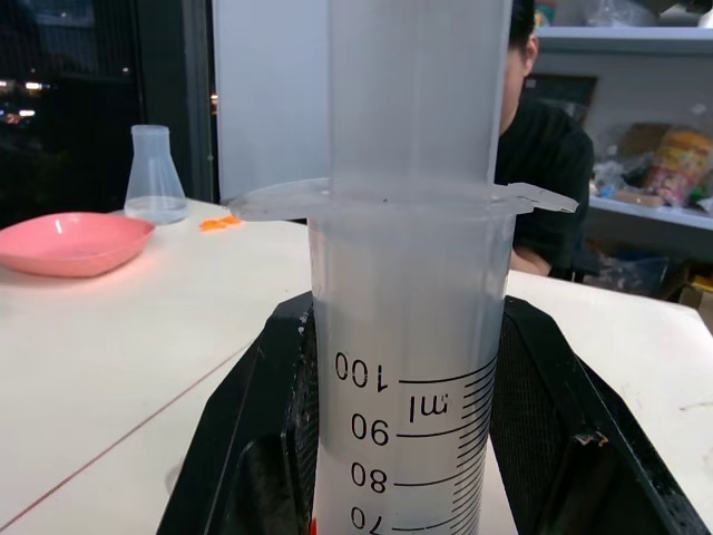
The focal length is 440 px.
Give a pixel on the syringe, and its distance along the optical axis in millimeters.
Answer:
(406, 367), 72 millimeters

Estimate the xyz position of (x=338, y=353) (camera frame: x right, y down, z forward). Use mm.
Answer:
(-4, 15, 77)

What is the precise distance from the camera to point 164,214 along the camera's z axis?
2.189ft

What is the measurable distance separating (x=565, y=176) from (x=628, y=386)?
1.996 ft

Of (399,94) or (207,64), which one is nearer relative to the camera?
(399,94)

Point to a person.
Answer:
[545, 144]

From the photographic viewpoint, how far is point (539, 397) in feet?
0.21

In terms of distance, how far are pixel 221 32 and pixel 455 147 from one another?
117.4 cm

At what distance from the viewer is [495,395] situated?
0.08 metres

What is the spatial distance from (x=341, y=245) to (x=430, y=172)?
0.02 m

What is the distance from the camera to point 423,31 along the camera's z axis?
0.209ft

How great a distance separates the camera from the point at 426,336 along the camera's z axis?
0.07m

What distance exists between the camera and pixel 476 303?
0.07m

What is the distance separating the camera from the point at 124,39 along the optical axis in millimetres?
1091

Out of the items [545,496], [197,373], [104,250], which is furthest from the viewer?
[104,250]

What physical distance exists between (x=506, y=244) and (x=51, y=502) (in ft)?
0.94

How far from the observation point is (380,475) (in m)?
0.08

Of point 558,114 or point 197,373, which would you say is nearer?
point 197,373

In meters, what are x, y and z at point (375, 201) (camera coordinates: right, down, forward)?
(0.003, -0.011, 0.069)
